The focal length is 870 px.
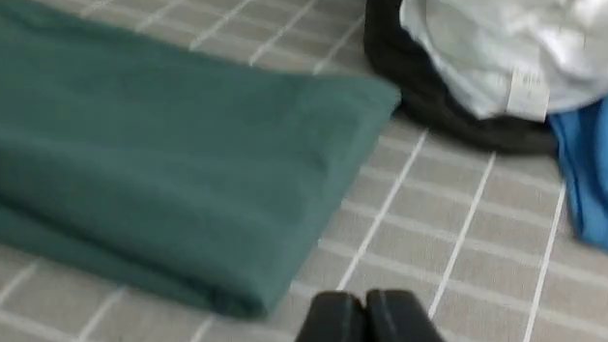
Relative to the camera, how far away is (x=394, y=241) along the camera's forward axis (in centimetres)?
48.8

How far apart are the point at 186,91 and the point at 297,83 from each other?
2.74 inches

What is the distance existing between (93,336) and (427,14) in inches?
11.80

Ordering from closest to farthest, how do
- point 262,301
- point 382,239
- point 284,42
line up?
point 262,301 → point 382,239 → point 284,42

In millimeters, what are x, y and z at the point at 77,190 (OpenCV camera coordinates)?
(-114, 10, 447)

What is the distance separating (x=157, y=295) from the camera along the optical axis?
0.434 metres

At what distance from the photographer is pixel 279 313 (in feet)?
1.421

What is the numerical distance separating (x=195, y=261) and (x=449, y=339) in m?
0.129

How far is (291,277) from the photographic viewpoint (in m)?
0.435

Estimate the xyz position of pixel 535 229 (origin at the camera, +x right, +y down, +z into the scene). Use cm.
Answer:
(13.5, 3.4, 50.7)

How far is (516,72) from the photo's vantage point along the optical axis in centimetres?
54.3

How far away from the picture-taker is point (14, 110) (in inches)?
20.44

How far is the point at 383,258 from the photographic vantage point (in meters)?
0.475

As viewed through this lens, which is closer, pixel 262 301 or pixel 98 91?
pixel 262 301

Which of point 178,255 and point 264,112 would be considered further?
point 264,112

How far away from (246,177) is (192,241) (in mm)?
59

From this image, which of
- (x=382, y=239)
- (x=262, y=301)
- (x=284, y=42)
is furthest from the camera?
(x=284, y=42)

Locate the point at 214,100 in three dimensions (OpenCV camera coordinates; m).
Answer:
(-0.055, -0.043, 0.540)

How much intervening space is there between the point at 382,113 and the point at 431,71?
0.061 meters

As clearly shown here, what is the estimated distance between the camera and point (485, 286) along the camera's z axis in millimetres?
464

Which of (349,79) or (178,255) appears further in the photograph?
(349,79)

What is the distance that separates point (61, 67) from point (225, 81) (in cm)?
10.7

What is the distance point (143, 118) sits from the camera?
0.522 meters
